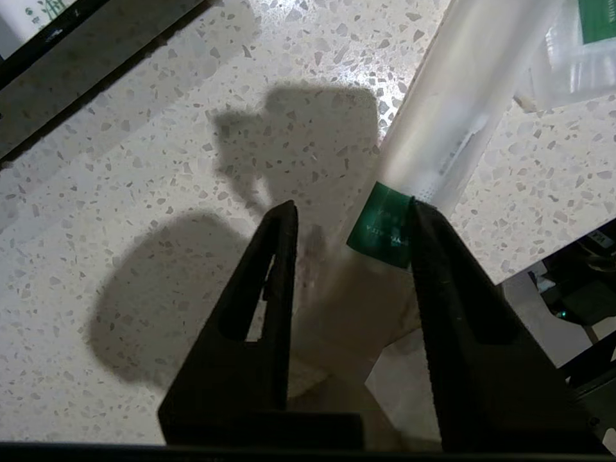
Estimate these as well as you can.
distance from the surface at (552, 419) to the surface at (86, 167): 7.3 inches
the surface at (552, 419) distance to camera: 2.6 inches
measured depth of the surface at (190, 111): 6.9 inches
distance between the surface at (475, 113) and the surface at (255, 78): 3.5 inches
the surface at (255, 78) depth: 6.7 inches
